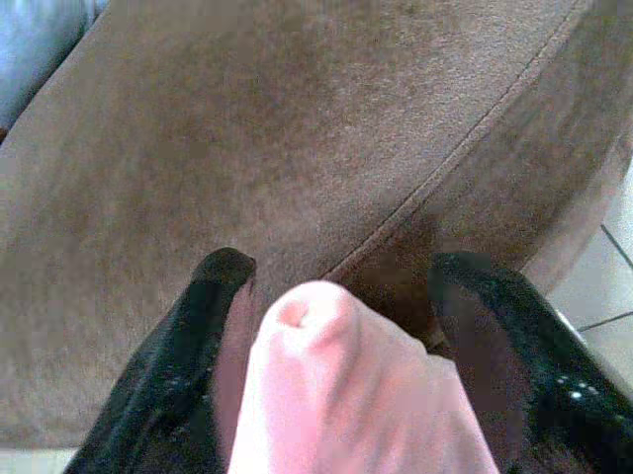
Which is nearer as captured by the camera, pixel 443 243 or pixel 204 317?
pixel 204 317

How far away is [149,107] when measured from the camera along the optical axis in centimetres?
18.6

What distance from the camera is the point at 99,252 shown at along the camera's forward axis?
0.177 metres

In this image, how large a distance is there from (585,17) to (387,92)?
0.271 feet

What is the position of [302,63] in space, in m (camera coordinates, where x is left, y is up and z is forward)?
(0.005, 0.069, 0.158)

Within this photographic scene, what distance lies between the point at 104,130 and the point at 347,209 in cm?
13.6

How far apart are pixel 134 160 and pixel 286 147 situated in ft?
0.250

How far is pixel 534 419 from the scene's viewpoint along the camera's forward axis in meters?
0.061

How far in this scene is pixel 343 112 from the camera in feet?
0.495

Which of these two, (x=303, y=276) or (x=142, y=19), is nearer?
(x=303, y=276)

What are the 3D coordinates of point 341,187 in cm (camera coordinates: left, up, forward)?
(-1.0, 1.8, 14.8)

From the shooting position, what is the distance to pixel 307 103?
0.505 feet

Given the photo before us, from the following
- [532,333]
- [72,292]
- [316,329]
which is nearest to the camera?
[532,333]

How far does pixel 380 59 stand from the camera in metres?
0.152

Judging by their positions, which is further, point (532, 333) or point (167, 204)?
point (167, 204)

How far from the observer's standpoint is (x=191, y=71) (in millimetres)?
181

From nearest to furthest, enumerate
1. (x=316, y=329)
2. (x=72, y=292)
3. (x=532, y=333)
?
(x=532, y=333) → (x=316, y=329) → (x=72, y=292)

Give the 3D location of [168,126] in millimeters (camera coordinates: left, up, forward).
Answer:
(65, 49, 176)

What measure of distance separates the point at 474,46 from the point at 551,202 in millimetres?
86

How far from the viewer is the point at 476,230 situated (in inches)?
6.74

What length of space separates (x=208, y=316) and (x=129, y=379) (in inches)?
0.60

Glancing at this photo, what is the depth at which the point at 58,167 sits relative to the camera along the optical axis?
8.38 inches
